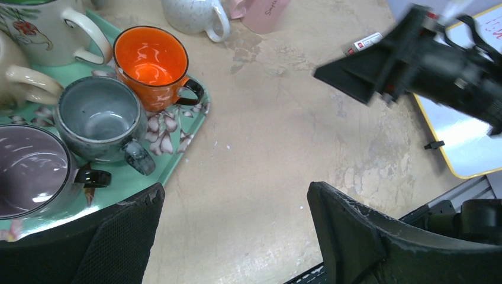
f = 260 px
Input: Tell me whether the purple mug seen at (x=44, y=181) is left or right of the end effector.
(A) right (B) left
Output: (B)
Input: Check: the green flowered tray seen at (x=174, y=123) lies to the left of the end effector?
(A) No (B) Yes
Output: (B)
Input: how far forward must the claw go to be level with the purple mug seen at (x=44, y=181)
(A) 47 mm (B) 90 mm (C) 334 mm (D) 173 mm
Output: (B)
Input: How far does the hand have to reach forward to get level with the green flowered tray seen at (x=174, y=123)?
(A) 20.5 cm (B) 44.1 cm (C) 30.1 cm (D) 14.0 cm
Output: (A)
